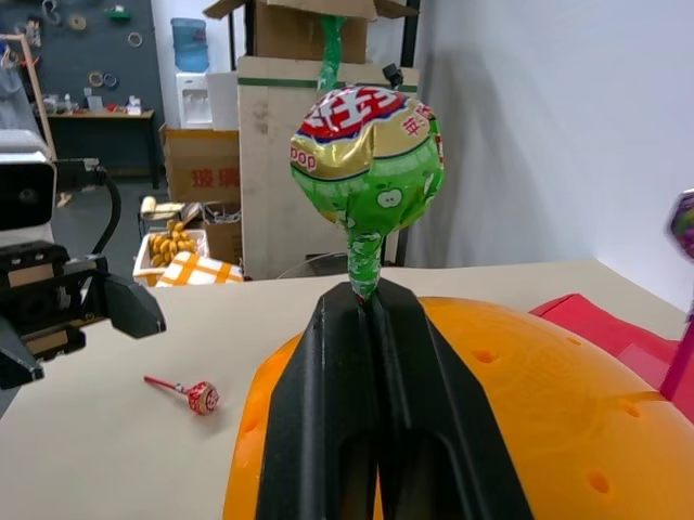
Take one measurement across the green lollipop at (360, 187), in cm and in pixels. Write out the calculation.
True span ≈ 2.8 cm
Endpoints: (318, 210), (440, 145)
Span in the image = sqrt((440 - 318)^2 + (210 - 145)^2) = 138 px
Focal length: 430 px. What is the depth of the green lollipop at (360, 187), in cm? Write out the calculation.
Distance = focal length * true span / span in the image = 430 * 2.8 / 138 = 8.7 cm
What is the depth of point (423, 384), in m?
0.064
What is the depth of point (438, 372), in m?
0.066
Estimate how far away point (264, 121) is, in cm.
91.9
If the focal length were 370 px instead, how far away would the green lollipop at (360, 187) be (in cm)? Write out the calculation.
Distance = focal length * true span / span in the image = 370 * 2.8 / 138 = 7.5 cm
